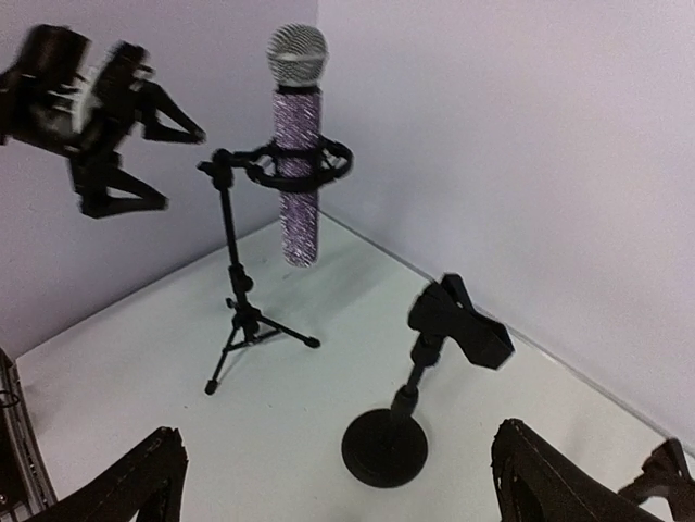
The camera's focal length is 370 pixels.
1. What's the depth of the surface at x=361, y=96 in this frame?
64.6 cm
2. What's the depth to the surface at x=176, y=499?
8.4 cm
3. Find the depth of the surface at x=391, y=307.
63.5 cm
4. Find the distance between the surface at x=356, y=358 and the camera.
54.8 cm
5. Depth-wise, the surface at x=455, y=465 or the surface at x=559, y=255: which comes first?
the surface at x=455, y=465
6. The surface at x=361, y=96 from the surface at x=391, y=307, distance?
38.8 cm
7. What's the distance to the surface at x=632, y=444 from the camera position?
41.6 cm
